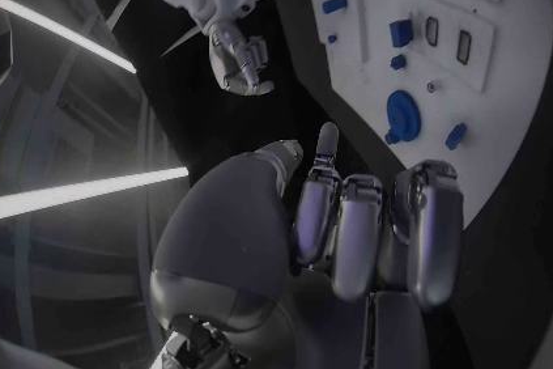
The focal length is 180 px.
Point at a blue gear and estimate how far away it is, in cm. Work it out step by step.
Pixel: (403, 114)
Edges: (403, 92), (403, 140)
Size in pixels = 140 − 92 = 48 px
Actual size ≈ 5.6 cm
Distance = focal length × actual size / size in pixels = 180 × 5.6 / 48 = 21.0 cm
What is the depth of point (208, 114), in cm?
103.4
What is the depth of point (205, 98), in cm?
100.1
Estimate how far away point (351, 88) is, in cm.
35.5
